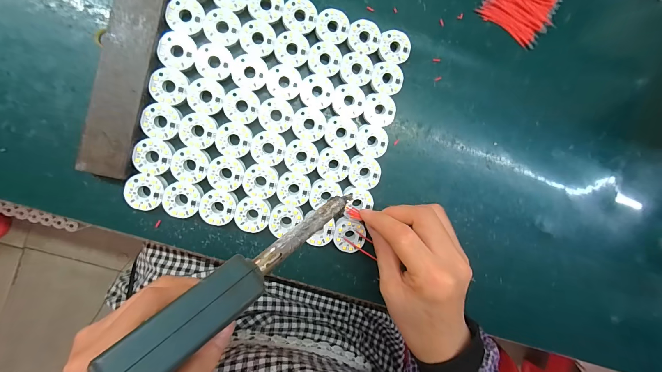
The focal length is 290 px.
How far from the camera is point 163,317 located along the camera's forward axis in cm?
14.1

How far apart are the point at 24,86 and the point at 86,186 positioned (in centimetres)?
9.3

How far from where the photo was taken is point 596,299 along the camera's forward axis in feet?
1.07

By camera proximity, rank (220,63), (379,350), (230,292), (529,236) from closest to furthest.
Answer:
(230,292) < (220,63) < (529,236) < (379,350)

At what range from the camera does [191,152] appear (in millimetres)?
251

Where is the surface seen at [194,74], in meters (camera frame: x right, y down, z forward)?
(-0.119, -0.097, 0.248)

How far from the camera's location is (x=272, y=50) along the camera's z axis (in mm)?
257

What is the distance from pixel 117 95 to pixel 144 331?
0.19 metres

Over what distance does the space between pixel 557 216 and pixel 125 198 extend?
1.409ft

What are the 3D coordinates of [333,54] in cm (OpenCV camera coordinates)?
(0.2, -12.1, 26.5)

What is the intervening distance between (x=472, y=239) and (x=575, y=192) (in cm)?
12.8

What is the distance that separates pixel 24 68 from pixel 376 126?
0.990ft

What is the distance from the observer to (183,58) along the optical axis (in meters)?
0.25

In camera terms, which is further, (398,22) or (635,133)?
(635,133)

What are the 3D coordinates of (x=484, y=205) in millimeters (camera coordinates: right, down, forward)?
(163, 20, 304)

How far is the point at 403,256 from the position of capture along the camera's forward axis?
21.9cm

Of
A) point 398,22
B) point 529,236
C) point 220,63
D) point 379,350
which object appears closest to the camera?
point 220,63

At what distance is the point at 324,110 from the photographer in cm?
26.6

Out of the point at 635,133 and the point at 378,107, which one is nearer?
the point at 378,107

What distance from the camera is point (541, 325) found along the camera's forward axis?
0.32m

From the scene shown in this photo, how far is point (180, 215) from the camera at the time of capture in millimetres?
252

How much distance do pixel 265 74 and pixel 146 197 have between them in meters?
0.15

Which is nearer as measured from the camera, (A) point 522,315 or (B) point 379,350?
(A) point 522,315
